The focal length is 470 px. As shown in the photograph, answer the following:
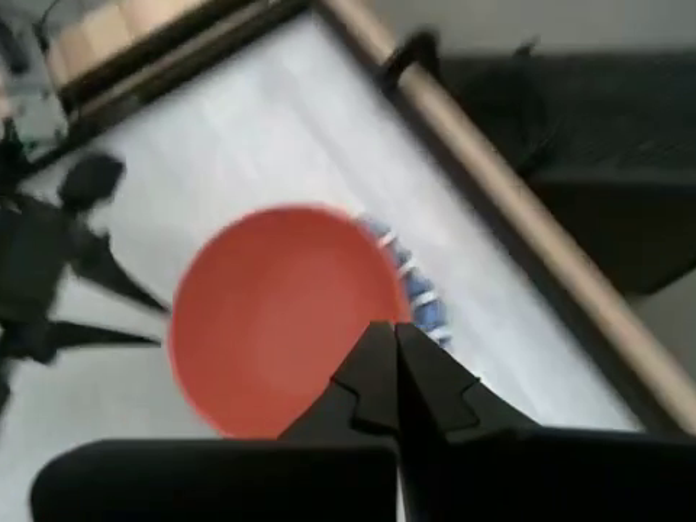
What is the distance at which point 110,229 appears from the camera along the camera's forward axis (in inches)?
18.19

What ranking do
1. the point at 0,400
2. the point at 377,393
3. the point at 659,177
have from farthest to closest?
the point at 659,177 → the point at 0,400 → the point at 377,393

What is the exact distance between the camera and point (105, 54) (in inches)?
20.61

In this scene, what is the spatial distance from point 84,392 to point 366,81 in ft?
1.289

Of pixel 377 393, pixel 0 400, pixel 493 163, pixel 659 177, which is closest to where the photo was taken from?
pixel 377 393

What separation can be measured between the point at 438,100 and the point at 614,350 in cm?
25.4

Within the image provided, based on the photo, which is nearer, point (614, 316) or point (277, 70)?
point (614, 316)

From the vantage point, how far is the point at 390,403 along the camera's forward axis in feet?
0.222

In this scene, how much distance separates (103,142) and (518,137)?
0.555m

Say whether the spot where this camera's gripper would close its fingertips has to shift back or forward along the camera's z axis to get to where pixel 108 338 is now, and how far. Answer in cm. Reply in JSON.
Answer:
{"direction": "forward", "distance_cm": 19.8}

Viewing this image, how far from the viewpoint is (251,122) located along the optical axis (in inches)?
19.05

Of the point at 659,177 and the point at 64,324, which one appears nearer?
the point at 64,324

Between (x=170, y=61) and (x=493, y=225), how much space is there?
382 millimetres

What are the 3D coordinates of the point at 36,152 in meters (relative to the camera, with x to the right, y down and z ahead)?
(-0.326, -0.113, 0.483)

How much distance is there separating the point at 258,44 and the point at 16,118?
26.1 cm

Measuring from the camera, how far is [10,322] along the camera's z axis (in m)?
0.263

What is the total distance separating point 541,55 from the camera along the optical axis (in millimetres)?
733

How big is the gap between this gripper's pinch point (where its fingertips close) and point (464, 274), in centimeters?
28.0

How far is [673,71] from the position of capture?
0.684m

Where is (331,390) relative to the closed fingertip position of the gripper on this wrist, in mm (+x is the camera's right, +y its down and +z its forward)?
(-11, 0, -38)

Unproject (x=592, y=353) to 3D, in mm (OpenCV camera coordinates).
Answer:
(175, 66, 338)

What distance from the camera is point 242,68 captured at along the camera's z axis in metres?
0.510

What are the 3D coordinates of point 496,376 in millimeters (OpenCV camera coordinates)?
(109, 85, 345)

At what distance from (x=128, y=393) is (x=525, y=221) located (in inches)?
14.42

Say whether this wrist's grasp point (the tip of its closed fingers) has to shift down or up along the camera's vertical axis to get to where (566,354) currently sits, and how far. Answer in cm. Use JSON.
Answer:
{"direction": "down", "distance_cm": 4.9}

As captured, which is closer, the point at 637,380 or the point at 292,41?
the point at 637,380

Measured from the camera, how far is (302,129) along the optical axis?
0.469 meters
